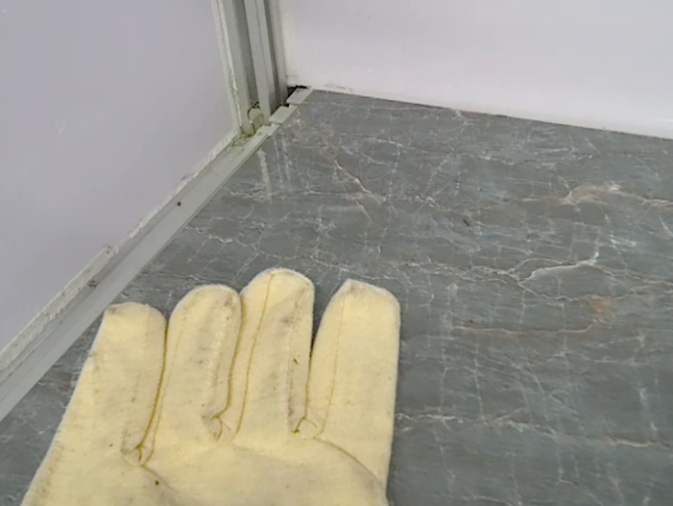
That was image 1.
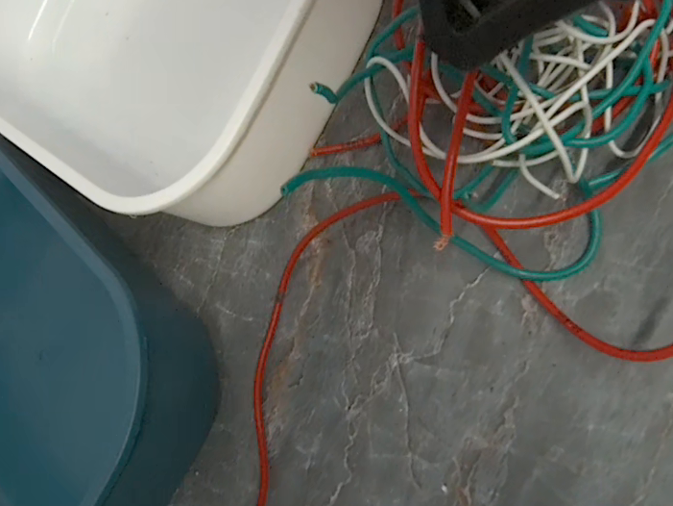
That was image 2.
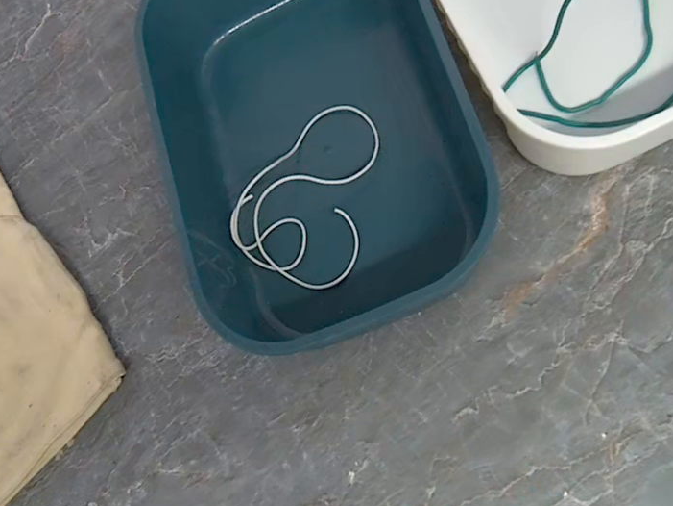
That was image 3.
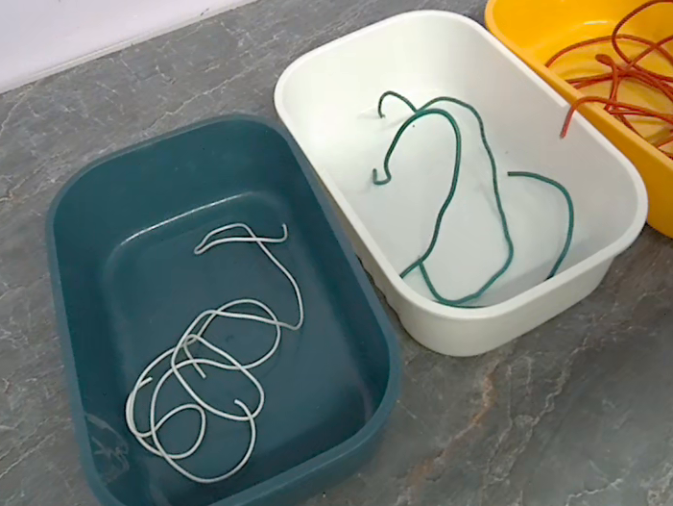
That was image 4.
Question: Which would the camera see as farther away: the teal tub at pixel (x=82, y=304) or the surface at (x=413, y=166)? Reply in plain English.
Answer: The more distant is the surface at (x=413, y=166).

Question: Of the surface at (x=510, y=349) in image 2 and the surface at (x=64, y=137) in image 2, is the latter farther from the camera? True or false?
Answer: true

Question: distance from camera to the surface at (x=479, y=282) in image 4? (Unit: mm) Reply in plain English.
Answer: The camera is 423 mm from the surface at (x=479, y=282) in image 4.

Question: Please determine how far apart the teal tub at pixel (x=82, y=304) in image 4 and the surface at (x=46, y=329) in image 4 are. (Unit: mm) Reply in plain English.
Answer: My estimate is 64 mm.

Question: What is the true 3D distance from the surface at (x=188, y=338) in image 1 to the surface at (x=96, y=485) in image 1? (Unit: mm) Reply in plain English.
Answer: I'd say 67 mm.

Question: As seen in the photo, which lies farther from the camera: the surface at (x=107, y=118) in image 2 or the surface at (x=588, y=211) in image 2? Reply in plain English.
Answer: The more distant is the surface at (x=107, y=118) in image 2.

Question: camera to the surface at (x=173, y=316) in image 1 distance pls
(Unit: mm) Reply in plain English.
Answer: Somewhere near 288 mm.

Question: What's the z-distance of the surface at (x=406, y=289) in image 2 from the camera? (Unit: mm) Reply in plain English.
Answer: It's 255 mm away.

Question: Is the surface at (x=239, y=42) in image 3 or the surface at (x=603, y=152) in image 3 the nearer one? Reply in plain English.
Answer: The surface at (x=603, y=152) in image 3 is nearer.

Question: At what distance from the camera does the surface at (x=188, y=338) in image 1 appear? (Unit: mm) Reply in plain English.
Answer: Depth: 276 mm.

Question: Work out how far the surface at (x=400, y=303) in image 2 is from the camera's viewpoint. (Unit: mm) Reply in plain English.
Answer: Around 255 mm.

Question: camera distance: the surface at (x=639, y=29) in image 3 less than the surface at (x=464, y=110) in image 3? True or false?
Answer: false

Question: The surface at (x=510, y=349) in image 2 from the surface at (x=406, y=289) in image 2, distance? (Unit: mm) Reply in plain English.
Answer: Around 46 mm, point to point.

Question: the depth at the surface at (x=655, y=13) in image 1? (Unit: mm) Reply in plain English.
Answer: Its depth is about 392 mm.

